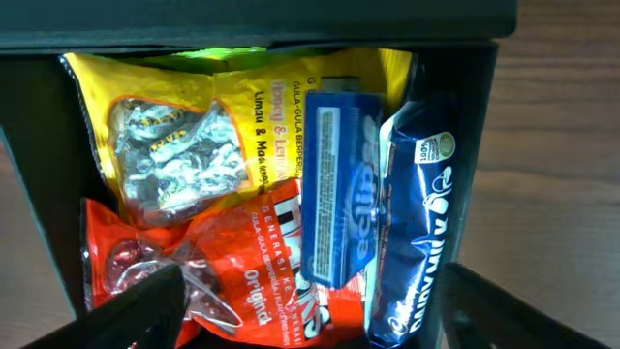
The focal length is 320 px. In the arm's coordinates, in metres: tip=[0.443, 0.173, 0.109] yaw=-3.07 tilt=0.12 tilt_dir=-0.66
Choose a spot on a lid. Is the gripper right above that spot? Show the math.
Lid: pixel (44, 24)
Where the gripper would land: (315, 228)
Offset right in the image ≈ -0.107 m
Offset up in the image ≈ 0.078 m
Image right, in the arm's axes = (cos(yaw), sin(yaw)) = (cos(-3.07), sin(-3.07)) = (-0.997, -0.072)
Image up, in the arm's axes = (-sin(yaw), cos(yaw)) = (0.072, -0.997)
Move = offset right × image right + offset up × image up = -0.107 × (-0.997, -0.072) + 0.078 × (0.072, -0.997) = (0.112, -0.070) m
Target = tip + move = (0.443, 0.173) + (0.112, -0.070) = (0.555, 0.103) m
Length of the move = √(0.112² + (-0.070)²) = 0.132 m
Lined up (within 0.02 m)? 0.132 ≥ 0.02, so no
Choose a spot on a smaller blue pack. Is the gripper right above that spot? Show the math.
Smaller blue pack: pixel (343, 114)
Where the gripper would land: (315, 228)
Offset right in the image ≈ 0.009 m
Offset up in the image ≈ 0.046 m
Image right, in the arm's axes = (cos(yaw), sin(yaw)) = (cos(-3.07), sin(-3.07)) = (-0.997, -0.072)
Image up, in the arm's axes = (-sin(yaw), cos(yaw)) = (0.072, -0.997)
Move = offset right × image right + offset up × image up = 0.009 × (-0.997, -0.072) + 0.046 × (0.072, -0.997) = (-0.006, -0.047) m
Target = tip + move = (0.443, 0.173) + (-0.006, -0.047) = (0.437, 0.126) m
Length of the move = √((-0.006)² + (-0.047)²) = 0.047 m
Lined up (within 0.02 m)? 0.047 ≥ 0.02, so no
